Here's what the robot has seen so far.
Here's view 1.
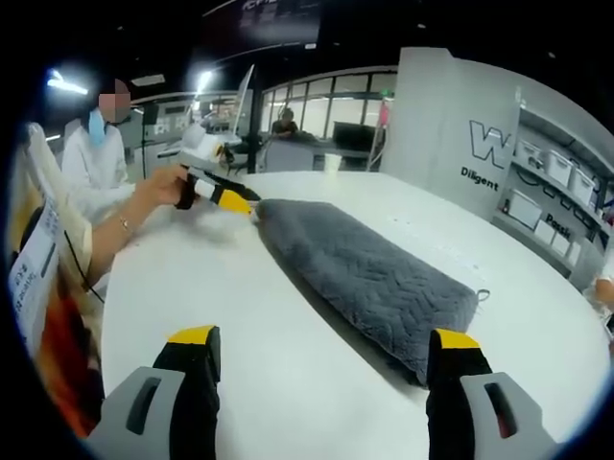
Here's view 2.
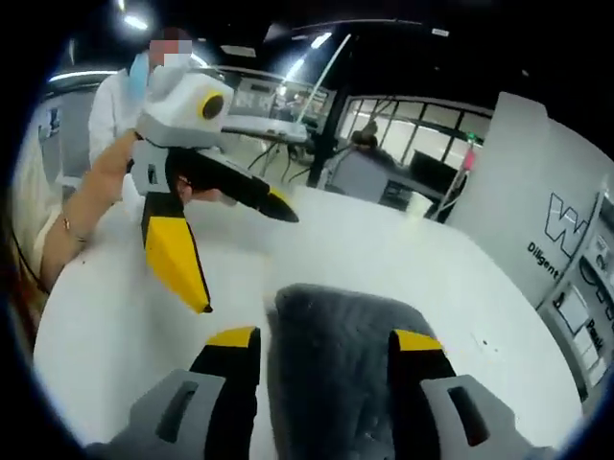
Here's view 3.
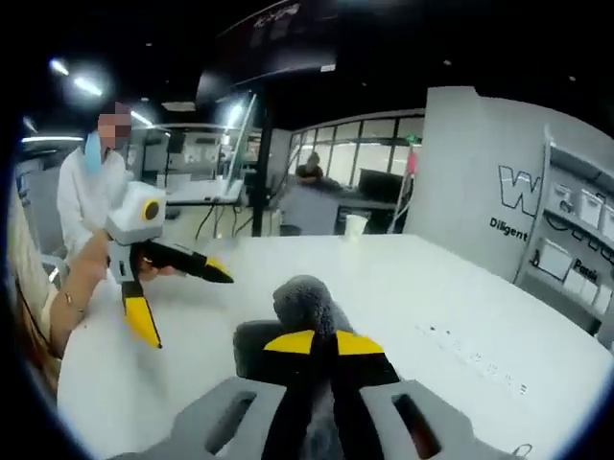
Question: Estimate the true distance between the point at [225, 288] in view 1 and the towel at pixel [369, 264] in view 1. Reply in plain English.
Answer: Around 0.18 m.

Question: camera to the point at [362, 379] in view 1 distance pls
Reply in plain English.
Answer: 0.15 m, roughly.

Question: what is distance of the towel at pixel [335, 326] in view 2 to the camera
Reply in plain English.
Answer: Around 0.18 m.

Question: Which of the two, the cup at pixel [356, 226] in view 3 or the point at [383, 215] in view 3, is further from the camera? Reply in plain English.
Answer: The point at [383, 215] in view 3 lies farther out.

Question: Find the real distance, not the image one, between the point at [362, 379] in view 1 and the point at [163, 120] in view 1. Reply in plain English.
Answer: It's about 6.60 m.

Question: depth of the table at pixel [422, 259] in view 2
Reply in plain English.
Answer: That's 0.39 m.

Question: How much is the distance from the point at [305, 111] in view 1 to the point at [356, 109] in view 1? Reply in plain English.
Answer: It's about 1.69 m.

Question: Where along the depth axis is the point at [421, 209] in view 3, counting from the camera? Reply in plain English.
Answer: Around 2.39 m.

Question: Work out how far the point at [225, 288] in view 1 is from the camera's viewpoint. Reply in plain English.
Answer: Maybe 0.22 m.

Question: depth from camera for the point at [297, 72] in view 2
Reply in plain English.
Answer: Estimated at 4.31 m.

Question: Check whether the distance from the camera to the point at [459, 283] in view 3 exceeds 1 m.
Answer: no

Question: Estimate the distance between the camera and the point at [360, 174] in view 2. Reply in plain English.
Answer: About 2.25 m from the camera.

